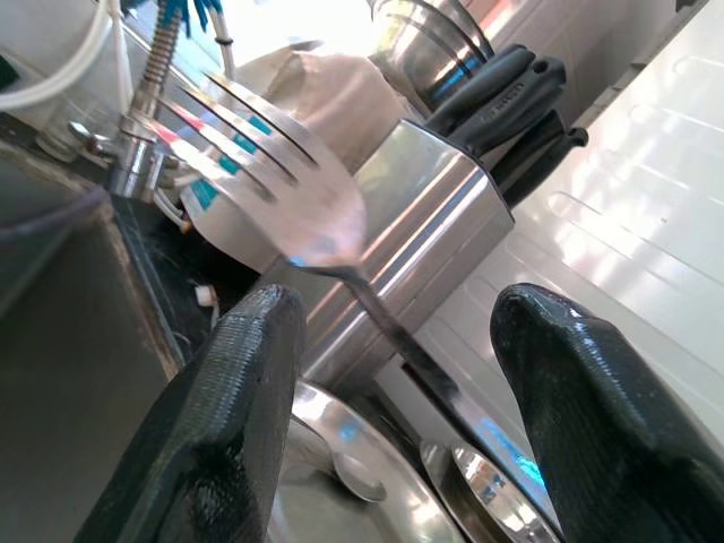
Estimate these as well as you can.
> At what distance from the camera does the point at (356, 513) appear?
31.1 cm.
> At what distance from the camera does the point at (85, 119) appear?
41.7 cm.
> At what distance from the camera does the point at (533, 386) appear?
8.3 cm.
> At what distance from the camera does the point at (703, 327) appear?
51.6 cm.
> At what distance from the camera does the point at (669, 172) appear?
59.5 cm.
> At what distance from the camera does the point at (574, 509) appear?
6.9 cm.
